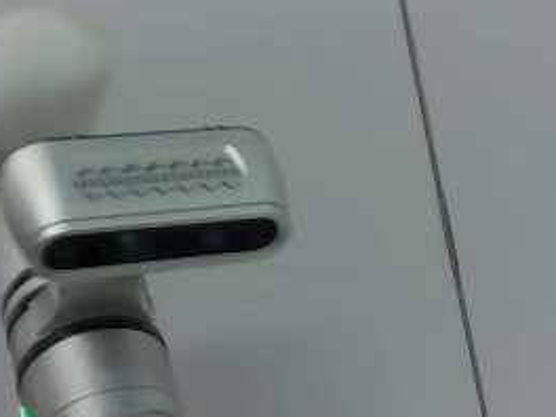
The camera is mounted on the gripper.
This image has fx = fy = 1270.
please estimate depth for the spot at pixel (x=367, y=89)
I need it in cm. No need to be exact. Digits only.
75
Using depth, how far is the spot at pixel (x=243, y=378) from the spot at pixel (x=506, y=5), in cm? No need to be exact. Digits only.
27
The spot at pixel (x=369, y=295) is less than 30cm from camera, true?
No.
